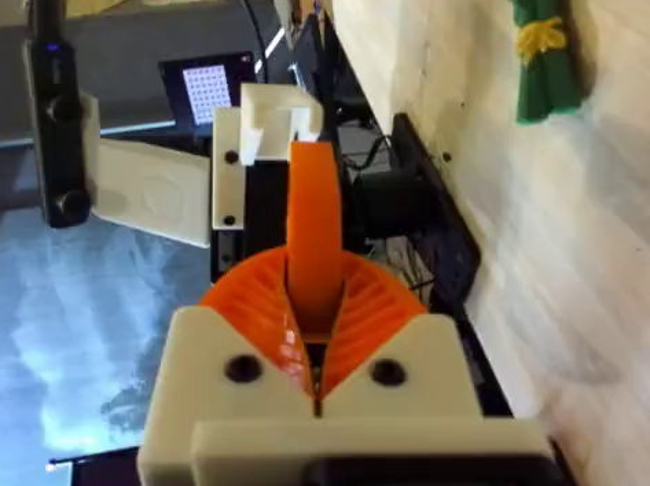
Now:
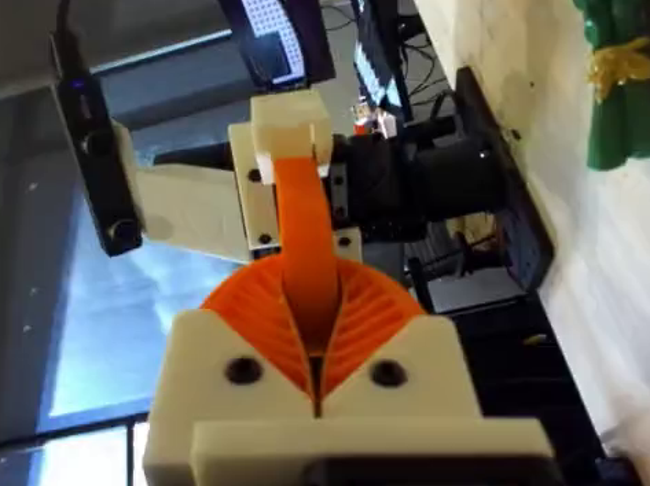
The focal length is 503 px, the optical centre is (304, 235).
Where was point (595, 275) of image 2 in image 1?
[518, 260]
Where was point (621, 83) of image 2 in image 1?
[543, 50]
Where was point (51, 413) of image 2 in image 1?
out of view
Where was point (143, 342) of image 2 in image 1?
[24, 433]
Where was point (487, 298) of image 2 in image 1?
hidden
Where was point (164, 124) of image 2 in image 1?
hidden
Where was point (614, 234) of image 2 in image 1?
[535, 210]
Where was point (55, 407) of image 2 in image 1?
out of view
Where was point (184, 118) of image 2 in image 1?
hidden
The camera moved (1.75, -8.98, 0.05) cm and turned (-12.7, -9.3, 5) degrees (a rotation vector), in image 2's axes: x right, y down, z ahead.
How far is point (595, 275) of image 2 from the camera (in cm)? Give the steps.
Same point in image 1: (518, 260)
Lens distortion: small
Corrected for the turn = (518, 260) rotated by (12.7, 9.3, -5) degrees = (624, 120)
Disparity in y = 120 - 275 = -155 px
Pixels from centre = 120 - 235 = -115 px
Depth = (focal length × move down - pixels from centre × move ahead) / disparity = (503 × (-8.98) - (-115) × 0.05) / (-155) = (-4516.94 - (-5.75)) / (-155) = -4511.19 / (-155) = 29.1 cm
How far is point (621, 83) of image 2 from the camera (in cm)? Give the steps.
Same point in image 1: (543, 50)
Lens distortion: small
Corrected for the turn = (543, 50) rotated by (12.7, 9.3, -5) degrees = (666, -150)
Disparity in y = -150 - 83 = -233 px
Pixels from centre = -150 - 235 = -385 px
Depth = (focal length × move down - pixels from centre × move ahead) / disparity = (503 × (-8.98) - (-385) × 0.05) / (-233) = (-4516.94 - (-19.25)) / (-233) = -4497.69 / (-233) = 19.3 cm
